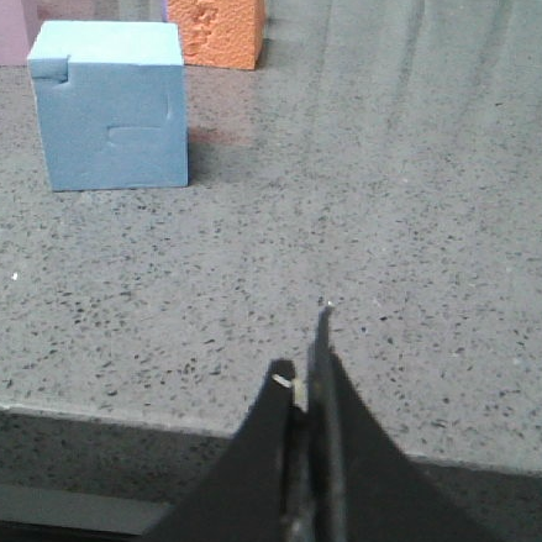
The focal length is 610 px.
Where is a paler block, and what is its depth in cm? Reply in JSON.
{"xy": [108, 78], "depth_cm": 25.3}
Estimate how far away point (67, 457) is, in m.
0.180
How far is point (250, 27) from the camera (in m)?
0.410
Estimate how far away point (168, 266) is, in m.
0.235
